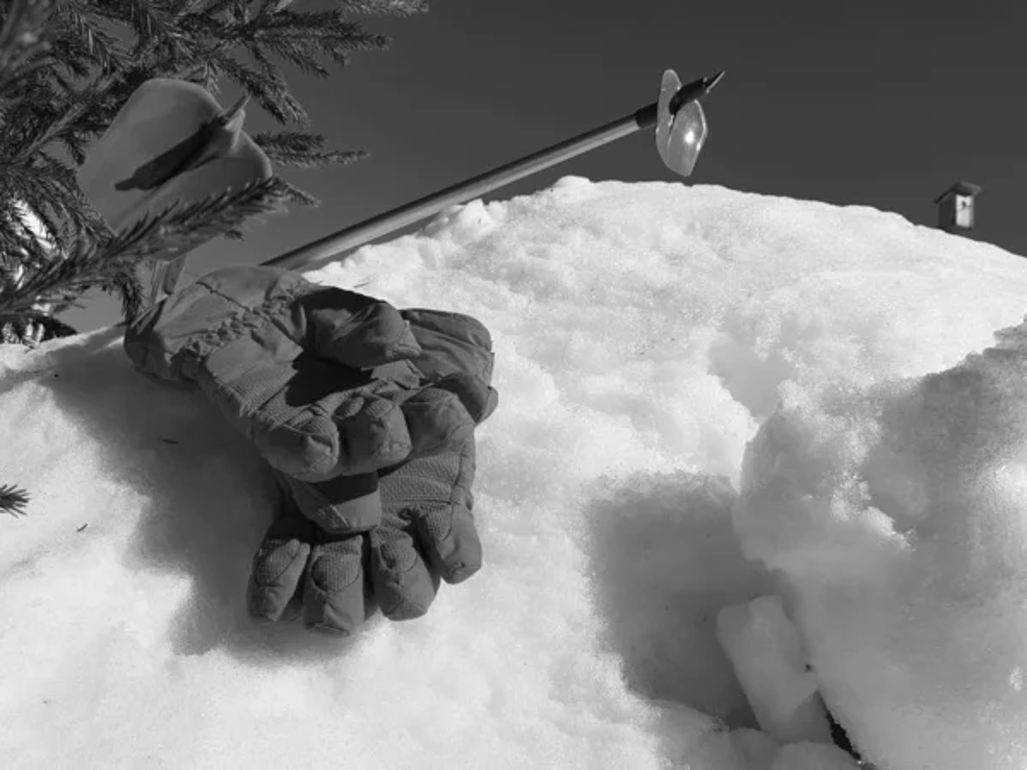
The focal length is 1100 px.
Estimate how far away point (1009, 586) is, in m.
0.649
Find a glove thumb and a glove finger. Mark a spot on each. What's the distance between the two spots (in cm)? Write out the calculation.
Glove thumb: pixel (355, 329), depth ≈ 80.0 cm
Glove finger: pixel (279, 567), depth ≈ 71.9 cm
Gap across the image ≈ 16.4 cm
Depth gap = 80.0 − 71.9 = 8.1 cm
Total distance = √(gap across the image² + depth gap²) = √(16.4² + 8.1²) = 18.3 cm
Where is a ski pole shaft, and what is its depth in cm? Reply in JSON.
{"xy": [486, 182], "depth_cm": 99.5}
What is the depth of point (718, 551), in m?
0.800
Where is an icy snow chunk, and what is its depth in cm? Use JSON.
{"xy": [774, 669], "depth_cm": 71.5}
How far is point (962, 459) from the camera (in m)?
0.685
